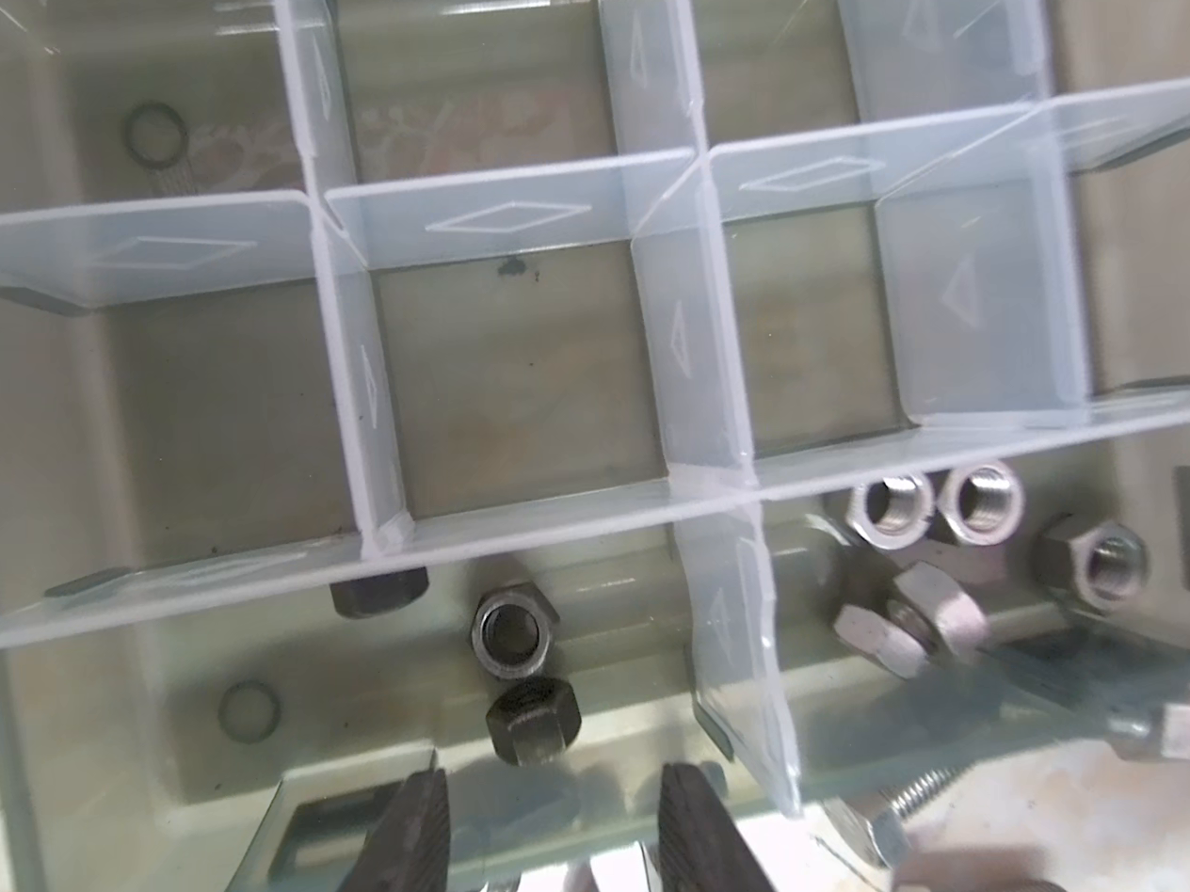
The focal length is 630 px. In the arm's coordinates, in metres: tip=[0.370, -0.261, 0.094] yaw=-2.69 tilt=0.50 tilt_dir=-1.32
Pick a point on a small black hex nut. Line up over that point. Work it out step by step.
Small black hex nut: pixel (535, 717)
Going straight down, the gripper lands at: (514, 678)
Error right in the image ≈ 0.005 m
Error up in the image ≈ -0.008 m
Image right, in the arm's axes = (cos(yaw), sin(yaw)) = (cos(-2.69), sin(-2.69)) = (-0.900, -0.436)
Image up, in the arm's axes = (-sin(yaw), cos(yaw)) = (0.436, -0.900)
Move = error right × image right + error up × image up = 0.005 × (-0.900, -0.436) + (-0.008) × (0.436, -0.900) = (-0.008, 0.005) m
Target = tip + move = (0.370, -0.261) + (-0.008, 0.005) = (0.362, -0.256) m
Length of the move = √((-0.008)² + 0.005²) = 0.009 m
Already lined up (within 0.02 m)? 0.009 < 0.02, so yes
